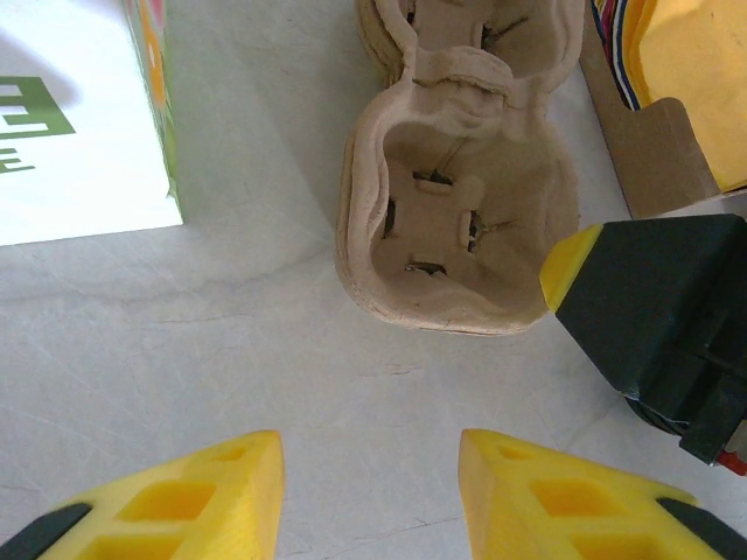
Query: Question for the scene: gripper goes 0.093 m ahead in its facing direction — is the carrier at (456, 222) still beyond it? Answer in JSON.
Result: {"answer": true}
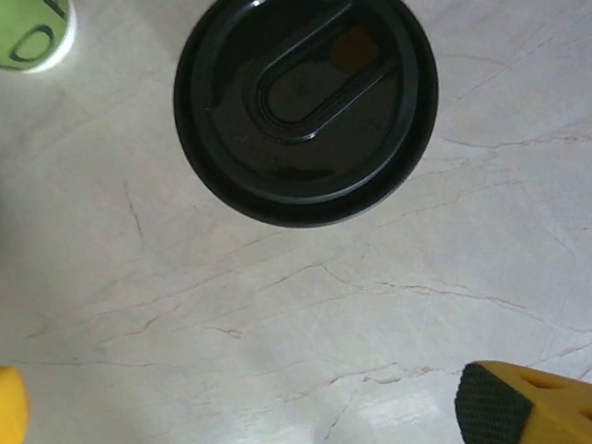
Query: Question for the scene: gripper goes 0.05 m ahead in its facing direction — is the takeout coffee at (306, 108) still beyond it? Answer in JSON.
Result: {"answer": true}
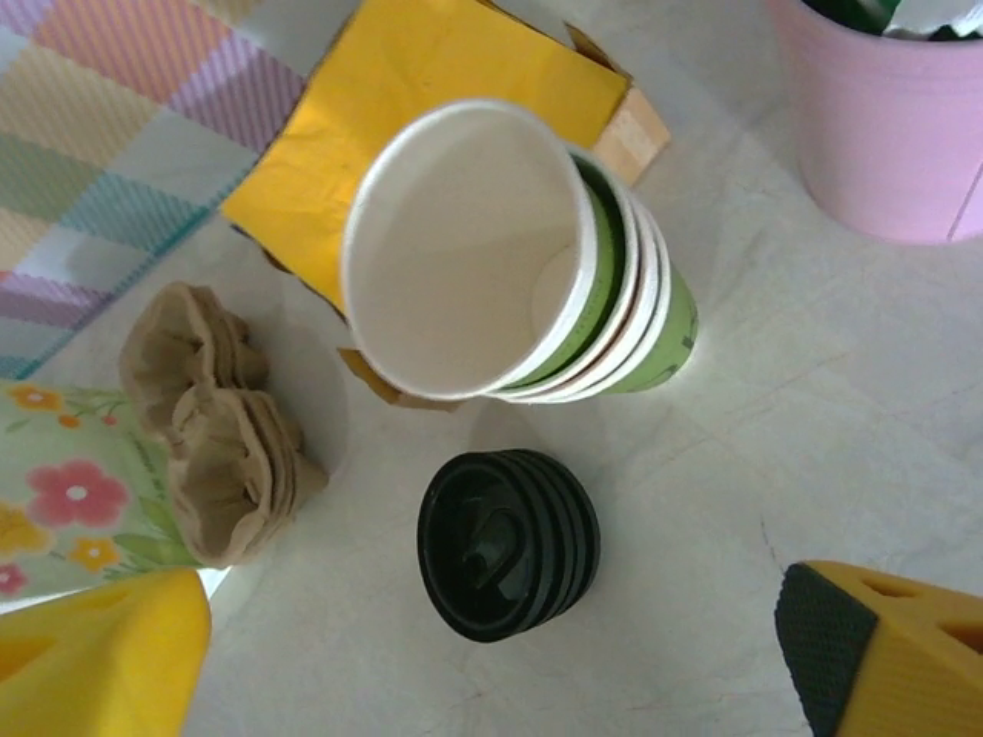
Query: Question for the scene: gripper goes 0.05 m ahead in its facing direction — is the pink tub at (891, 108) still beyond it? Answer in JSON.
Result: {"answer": true}
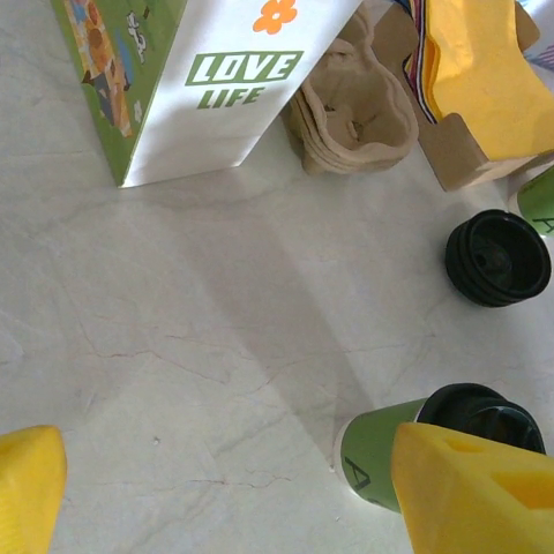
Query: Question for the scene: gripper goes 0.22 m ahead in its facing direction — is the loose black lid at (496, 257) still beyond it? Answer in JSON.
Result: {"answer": true}
